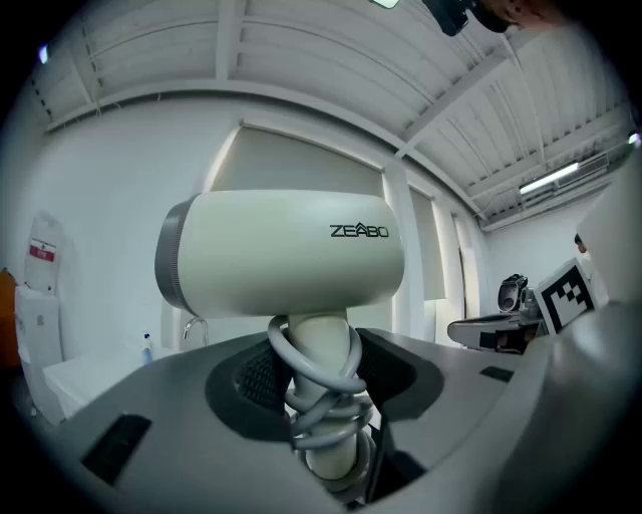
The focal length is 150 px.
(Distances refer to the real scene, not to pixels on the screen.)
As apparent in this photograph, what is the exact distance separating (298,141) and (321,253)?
4.765 ft

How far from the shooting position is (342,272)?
7.3cm

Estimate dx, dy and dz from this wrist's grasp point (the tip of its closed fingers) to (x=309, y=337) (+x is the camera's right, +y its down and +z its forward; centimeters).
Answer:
(-1.5, -0.9, -3.4)

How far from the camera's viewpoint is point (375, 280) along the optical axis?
7.9 cm

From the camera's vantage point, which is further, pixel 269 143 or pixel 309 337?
pixel 269 143

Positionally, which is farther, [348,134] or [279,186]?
[348,134]

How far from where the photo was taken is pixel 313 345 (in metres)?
0.074

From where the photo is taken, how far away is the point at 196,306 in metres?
0.063

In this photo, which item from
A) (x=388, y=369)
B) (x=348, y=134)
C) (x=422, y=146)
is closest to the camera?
(x=388, y=369)

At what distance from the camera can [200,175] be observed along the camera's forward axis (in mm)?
644

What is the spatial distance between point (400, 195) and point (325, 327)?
1.547 metres

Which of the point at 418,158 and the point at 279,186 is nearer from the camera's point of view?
the point at 279,186

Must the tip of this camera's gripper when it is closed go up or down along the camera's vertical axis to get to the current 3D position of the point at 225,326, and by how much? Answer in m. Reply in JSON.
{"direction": "down", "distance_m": 0.322}

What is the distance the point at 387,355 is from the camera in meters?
0.061

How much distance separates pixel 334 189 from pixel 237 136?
0.891 meters

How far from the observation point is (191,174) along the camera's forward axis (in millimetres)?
611

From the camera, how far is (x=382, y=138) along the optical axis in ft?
3.942

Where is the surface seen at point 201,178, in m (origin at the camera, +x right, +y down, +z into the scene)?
(-0.678, -0.433, 0.661)

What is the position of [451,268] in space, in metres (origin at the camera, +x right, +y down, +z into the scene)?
(1.636, 0.167, 1.567)

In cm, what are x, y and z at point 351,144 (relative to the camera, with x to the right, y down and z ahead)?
(26.9, -102.3, 119.5)

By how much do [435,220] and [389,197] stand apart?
3.349 feet

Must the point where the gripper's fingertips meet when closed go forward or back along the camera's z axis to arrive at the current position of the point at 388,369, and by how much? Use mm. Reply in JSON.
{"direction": "back", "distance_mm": 51}

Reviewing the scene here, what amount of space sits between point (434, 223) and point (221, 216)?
2.363 m

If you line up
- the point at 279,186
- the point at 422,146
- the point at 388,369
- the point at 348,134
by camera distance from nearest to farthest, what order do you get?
the point at 388,369, the point at 279,186, the point at 348,134, the point at 422,146

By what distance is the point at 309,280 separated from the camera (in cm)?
7.0

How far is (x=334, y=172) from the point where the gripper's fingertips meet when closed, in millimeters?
1333

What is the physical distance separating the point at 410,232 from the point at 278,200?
141.9 centimetres
